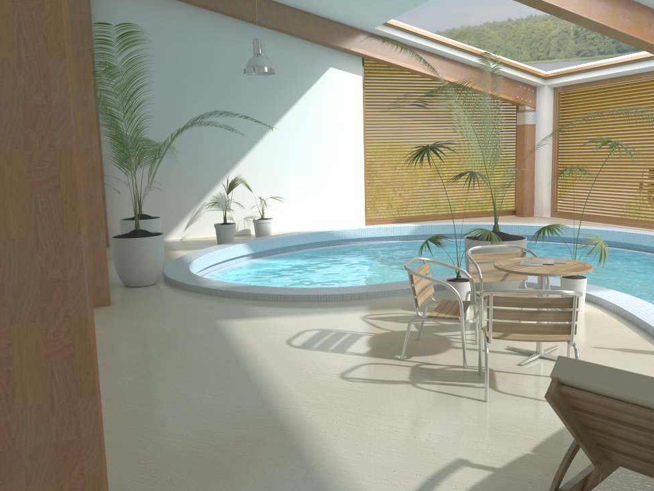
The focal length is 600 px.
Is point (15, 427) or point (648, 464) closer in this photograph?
point (15, 427)

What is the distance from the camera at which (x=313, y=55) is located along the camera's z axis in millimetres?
12482

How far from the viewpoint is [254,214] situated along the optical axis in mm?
12485

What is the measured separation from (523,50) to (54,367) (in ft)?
63.6

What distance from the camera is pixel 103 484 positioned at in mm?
1885

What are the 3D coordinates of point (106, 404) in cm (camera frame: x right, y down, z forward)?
(-145, 105, 393)

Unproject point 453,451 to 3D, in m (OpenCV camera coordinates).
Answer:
(0.67, 1.09, 3.20)

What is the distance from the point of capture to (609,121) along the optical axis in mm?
12741

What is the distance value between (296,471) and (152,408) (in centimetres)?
127

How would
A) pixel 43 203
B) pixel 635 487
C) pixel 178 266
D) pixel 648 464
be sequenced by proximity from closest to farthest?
pixel 43 203
pixel 648 464
pixel 635 487
pixel 178 266

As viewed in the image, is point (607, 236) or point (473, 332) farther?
point (607, 236)

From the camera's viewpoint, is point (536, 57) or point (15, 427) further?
point (536, 57)

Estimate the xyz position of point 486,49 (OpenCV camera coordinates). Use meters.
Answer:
(5.08, -6.25, 19.07)

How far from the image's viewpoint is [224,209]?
1226 centimetres

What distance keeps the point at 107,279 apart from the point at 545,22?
54.2 ft

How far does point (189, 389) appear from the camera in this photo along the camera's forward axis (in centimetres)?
416

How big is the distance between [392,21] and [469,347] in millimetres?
9030

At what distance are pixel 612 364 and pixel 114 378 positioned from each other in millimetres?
3671

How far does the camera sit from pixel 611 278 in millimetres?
8545

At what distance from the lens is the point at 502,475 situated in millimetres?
2950

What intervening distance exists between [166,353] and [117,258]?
2917 millimetres

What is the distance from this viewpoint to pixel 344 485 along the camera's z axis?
2.89 meters

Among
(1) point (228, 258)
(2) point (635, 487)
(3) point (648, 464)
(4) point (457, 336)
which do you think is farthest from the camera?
(1) point (228, 258)
